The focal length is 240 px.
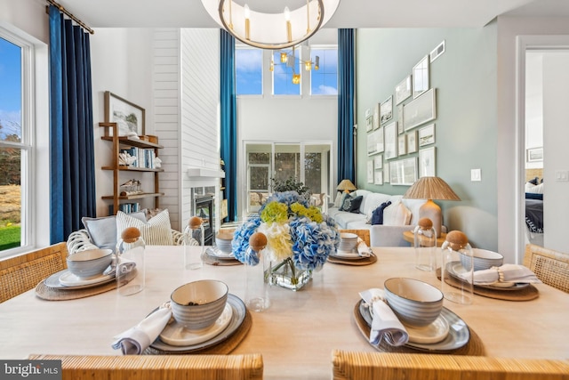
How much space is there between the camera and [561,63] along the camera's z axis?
2580 millimetres

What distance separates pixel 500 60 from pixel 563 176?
167 centimetres

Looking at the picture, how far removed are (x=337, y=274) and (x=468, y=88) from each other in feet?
7.74

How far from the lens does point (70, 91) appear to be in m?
2.07

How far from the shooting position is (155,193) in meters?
3.03

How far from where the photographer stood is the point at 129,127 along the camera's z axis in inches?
112

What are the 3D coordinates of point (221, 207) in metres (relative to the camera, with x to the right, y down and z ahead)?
(-1.46, 0.41, 5.51)

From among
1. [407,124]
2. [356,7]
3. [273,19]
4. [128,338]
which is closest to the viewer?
[128,338]

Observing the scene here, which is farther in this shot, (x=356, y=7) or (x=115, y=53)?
(x=115, y=53)

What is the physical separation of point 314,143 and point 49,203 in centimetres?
518

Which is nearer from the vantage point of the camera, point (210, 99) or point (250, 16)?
point (250, 16)

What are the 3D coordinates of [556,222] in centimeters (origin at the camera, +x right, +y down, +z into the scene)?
(297, 35, 259)

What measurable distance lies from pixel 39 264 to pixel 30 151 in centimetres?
140

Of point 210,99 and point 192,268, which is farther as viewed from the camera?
point 210,99

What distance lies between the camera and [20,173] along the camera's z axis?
186 centimetres

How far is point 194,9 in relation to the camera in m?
1.88

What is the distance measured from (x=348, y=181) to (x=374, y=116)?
1588 mm

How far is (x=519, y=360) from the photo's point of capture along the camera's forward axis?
371mm

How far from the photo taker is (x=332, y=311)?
0.73m

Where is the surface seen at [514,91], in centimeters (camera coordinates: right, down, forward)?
(188, -81, 194)

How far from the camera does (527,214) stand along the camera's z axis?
119 inches

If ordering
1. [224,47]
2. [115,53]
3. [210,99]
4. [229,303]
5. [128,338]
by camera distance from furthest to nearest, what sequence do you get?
[224,47], [210,99], [115,53], [229,303], [128,338]

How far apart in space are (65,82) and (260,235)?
7.81ft
